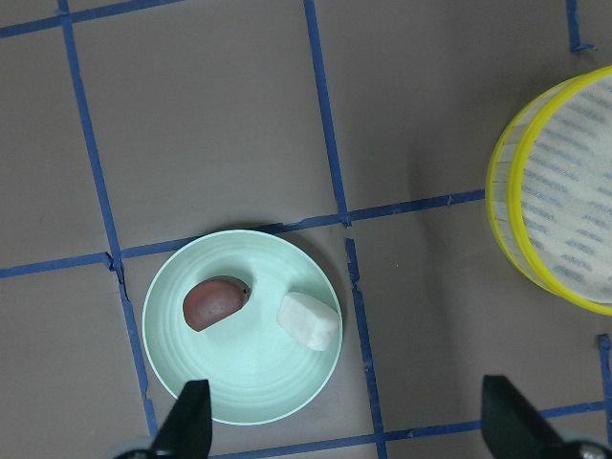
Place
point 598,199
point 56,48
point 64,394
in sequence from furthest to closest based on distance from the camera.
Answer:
point 64,394 → point 56,48 → point 598,199

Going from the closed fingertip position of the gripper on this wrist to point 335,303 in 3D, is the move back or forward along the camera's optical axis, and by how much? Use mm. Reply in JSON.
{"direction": "forward", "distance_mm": 284}

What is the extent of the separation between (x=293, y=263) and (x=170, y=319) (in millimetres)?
144

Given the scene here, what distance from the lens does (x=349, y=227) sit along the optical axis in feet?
1.505

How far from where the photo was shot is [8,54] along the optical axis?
45.4 cm

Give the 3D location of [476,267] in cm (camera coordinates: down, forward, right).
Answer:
(3.7, 45.8, 17.3)

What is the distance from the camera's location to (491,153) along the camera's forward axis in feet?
1.457

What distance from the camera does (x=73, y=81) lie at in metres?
0.454

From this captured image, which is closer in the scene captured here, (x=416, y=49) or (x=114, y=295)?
(x=416, y=49)

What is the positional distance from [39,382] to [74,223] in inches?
7.25

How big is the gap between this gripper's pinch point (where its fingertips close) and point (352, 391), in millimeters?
339

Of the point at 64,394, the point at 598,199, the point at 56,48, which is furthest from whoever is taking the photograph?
the point at 64,394

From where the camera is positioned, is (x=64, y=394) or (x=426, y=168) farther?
(x=64, y=394)

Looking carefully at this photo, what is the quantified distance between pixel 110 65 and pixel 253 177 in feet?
0.605

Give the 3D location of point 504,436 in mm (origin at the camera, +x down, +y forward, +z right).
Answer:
(61, 131, 58)

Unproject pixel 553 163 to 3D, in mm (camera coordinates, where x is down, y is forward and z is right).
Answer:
(-62, 409, 226)

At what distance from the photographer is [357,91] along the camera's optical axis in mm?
444

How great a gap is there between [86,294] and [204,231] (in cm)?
14.6

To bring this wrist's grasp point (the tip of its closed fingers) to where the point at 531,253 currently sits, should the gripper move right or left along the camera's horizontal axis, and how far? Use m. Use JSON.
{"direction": "right", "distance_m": 0.181}

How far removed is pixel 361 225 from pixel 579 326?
249mm

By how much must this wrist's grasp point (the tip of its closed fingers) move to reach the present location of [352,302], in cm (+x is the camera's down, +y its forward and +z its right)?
(1.8, 30.7, 3.4)

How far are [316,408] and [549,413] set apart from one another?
0.815 feet

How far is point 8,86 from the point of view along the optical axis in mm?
457

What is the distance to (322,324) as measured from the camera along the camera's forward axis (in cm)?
44.4

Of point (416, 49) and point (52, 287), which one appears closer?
point (416, 49)

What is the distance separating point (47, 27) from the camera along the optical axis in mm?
450

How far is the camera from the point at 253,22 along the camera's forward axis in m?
0.441
